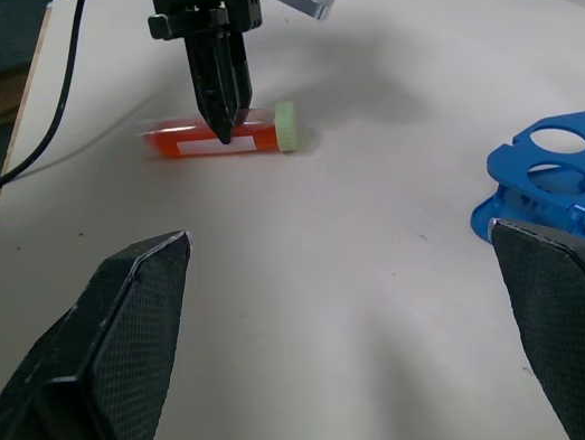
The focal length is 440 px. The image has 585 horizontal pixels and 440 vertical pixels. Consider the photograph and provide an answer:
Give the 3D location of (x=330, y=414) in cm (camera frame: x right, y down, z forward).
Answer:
(1.5, 7.8, 17.8)

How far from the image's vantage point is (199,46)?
26.9 cm

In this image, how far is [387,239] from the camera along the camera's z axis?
0.815 ft

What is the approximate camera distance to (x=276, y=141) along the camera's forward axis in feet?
0.997

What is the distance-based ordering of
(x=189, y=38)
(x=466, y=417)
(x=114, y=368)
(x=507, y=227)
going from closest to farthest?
(x=114, y=368) < (x=507, y=227) < (x=466, y=417) < (x=189, y=38)

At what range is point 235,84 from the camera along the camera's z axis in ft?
0.953

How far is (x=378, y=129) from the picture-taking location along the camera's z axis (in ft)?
1.059

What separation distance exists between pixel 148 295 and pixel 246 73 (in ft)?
0.832

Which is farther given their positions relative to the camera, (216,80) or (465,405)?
(216,80)

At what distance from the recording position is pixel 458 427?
16.6 centimetres

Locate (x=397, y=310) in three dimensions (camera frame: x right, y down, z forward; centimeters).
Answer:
(5.1, 4.4, 21.3)

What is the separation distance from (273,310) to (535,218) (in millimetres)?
145

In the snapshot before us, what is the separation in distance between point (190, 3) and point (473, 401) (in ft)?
0.826

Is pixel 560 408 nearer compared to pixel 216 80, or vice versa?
pixel 560 408

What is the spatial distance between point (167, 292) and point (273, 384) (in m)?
0.122

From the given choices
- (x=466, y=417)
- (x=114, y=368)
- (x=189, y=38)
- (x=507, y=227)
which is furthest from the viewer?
(x=189, y=38)

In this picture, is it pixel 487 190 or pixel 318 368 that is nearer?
pixel 318 368

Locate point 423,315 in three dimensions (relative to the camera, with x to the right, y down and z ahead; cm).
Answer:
(6.2, 4.5, 20.9)

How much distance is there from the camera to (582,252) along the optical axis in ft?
0.237

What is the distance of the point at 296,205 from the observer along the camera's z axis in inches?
10.69

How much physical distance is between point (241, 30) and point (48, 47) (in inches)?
13.12

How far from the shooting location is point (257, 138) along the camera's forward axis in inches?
11.87

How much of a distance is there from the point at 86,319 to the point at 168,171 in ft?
0.828
